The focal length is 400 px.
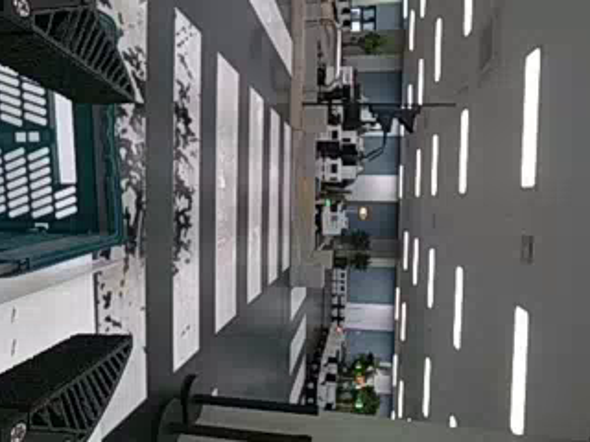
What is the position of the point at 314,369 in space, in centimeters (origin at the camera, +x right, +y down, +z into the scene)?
(43.6, 339.9, 915.7)

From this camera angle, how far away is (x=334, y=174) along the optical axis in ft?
30.14

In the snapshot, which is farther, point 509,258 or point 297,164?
point 297,164

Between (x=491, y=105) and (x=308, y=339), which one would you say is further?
(x=308, y=339)

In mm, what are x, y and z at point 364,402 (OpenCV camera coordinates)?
(1682, 4446, 9799)

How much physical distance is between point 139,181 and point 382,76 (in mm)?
12916

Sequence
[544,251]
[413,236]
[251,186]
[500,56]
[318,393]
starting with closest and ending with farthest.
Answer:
1. [544,251]
2. [251,186]
3. [500,56]
4. [318,393]
5. [413,236]

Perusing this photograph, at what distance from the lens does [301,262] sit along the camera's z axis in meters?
6.80

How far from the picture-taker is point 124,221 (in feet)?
6.30

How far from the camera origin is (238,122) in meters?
3.66

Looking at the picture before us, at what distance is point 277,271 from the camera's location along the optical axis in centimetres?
560.7

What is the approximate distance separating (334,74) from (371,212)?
254.86 inches

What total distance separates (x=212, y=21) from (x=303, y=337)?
21.786ft

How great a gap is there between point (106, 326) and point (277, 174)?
3.86 meters

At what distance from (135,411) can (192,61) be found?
2147 millimetres

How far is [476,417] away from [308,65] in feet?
19.33

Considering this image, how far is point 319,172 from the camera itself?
9.03m

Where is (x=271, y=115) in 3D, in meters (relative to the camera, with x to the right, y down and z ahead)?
(-0.292, -1.333, 5.009)

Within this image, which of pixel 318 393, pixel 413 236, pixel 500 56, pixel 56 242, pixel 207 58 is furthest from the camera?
pixel 413 236

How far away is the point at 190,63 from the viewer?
2.61m

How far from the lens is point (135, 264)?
6.632 ft

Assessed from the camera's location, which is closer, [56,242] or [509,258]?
[56,242]

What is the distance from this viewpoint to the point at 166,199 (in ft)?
7.69
